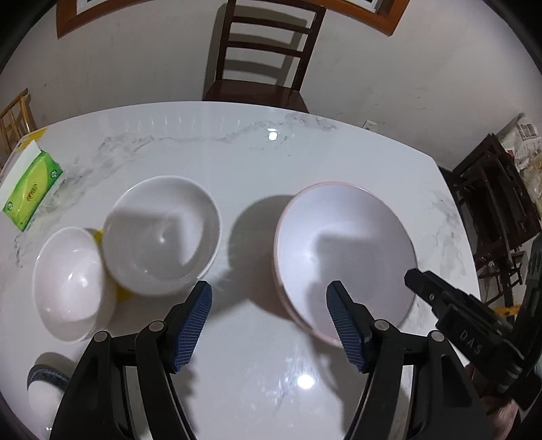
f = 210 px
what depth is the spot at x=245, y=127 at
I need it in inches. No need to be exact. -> 13 inches
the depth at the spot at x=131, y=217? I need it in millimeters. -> 175 millimeters
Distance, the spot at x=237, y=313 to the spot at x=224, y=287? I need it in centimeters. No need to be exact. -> 3 centimeters
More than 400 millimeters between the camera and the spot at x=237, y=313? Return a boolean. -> false
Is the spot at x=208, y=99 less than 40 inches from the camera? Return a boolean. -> true
